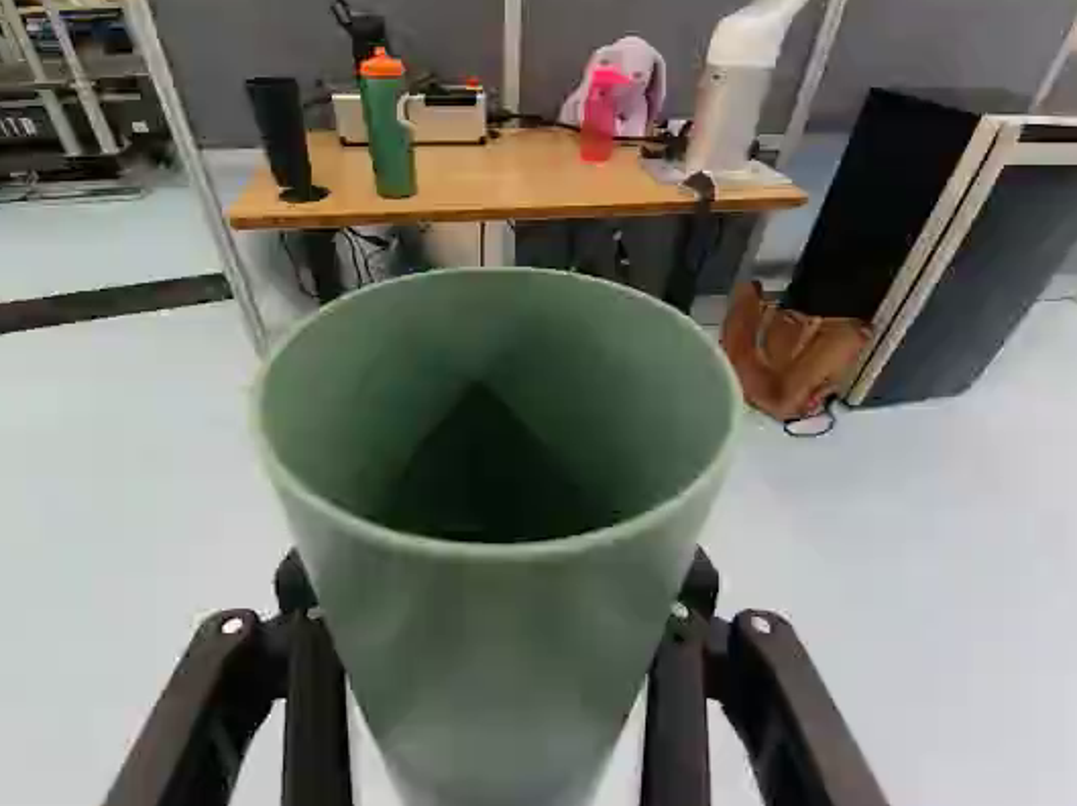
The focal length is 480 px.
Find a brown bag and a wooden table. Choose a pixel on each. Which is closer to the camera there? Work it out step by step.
Brown bag: pixel (790, 355), depth ≈ 135.3 cm
Wooden table: pixel (546, 198), depth ≈ 90.5 cm
Depths: 90.5 < 135.3
Answer: wooden table
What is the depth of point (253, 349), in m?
1.726
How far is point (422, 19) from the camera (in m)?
1.196
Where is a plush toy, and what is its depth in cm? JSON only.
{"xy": [638, 72], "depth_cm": 108.8}
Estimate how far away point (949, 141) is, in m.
1.133
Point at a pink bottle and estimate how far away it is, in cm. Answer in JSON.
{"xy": [599, 117], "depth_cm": 103.0}
